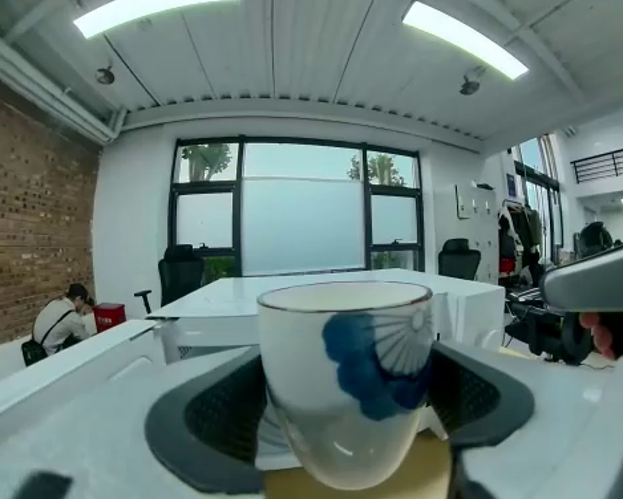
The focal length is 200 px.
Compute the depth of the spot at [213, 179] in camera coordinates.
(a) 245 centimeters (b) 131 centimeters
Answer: (a)
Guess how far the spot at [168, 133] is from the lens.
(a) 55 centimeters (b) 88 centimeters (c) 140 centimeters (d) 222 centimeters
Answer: (d)
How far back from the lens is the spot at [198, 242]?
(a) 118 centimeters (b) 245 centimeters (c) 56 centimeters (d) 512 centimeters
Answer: (b)
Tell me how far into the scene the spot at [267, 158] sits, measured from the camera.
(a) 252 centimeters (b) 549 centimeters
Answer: (a)
